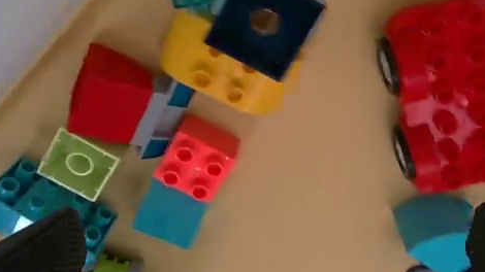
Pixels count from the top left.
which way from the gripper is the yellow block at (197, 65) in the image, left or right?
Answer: left
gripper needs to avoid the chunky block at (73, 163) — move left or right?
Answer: right
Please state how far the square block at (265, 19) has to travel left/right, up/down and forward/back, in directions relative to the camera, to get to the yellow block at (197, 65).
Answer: left 3.2 cm, down 1.5 cm and forward 3.6 cm
